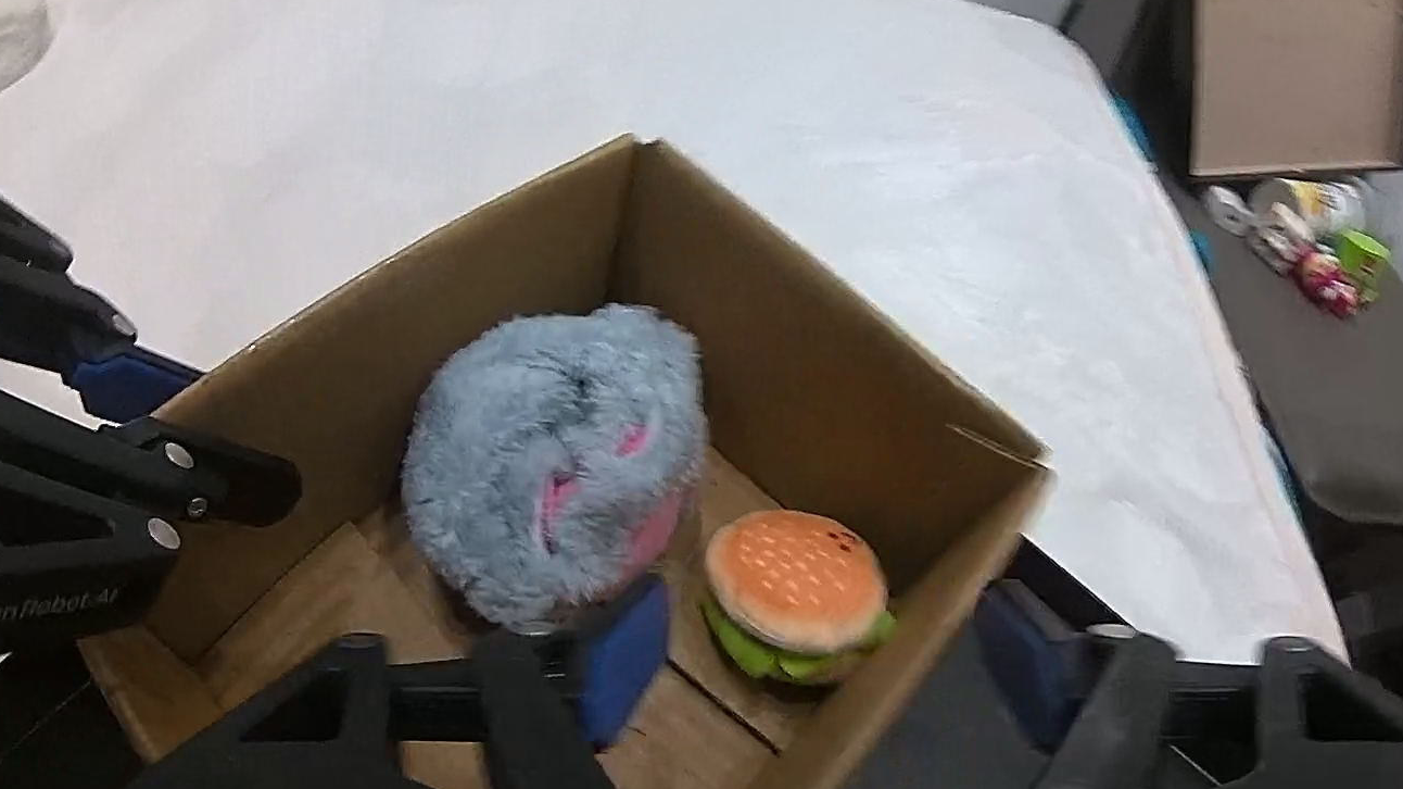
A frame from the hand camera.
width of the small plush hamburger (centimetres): 4.9
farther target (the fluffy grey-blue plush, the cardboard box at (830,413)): cardboard box
